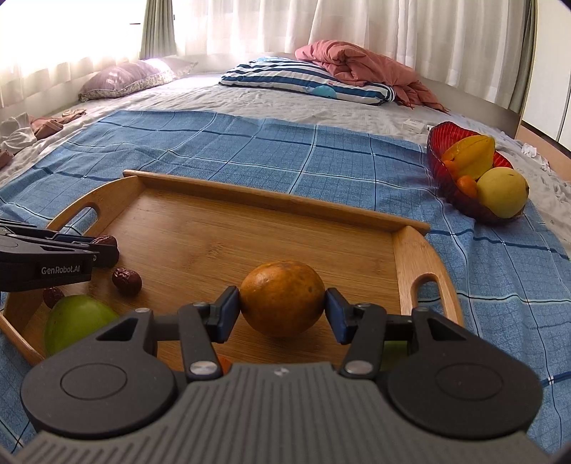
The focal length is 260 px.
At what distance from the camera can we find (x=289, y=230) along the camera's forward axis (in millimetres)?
259

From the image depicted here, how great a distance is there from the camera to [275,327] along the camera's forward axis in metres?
0.126

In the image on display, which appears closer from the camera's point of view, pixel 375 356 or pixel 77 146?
pixel 375 356

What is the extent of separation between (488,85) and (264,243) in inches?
68.81

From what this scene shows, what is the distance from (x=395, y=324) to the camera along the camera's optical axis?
0.274 feet

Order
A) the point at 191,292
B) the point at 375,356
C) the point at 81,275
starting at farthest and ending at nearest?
the point at 191,292, the point at 81,275, the point at 375,356

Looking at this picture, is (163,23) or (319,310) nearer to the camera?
(319,310)

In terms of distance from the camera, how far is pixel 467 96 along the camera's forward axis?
1.173 metres

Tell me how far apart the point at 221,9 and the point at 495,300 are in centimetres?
180.0

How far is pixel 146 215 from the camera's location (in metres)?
0.263

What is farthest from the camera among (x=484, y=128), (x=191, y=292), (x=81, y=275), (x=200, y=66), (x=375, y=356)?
(x=200, y=66)

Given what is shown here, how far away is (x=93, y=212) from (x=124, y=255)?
0.332ft

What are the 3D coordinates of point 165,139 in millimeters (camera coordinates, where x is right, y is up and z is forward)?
(-217, 164, 444)

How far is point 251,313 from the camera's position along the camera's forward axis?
5.06 inches

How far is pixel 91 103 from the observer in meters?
0.899

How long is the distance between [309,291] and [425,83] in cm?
160.2

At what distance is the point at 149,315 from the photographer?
7.9 centimetres

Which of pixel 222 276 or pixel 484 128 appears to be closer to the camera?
pixel 222 276

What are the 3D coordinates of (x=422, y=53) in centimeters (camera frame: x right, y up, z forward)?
(78.7, 97.8, 110.6)

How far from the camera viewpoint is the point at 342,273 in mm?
222

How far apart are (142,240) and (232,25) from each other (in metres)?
1.600

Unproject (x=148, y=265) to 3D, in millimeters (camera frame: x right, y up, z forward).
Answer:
(-116, -34, 210)

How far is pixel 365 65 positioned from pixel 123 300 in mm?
1049
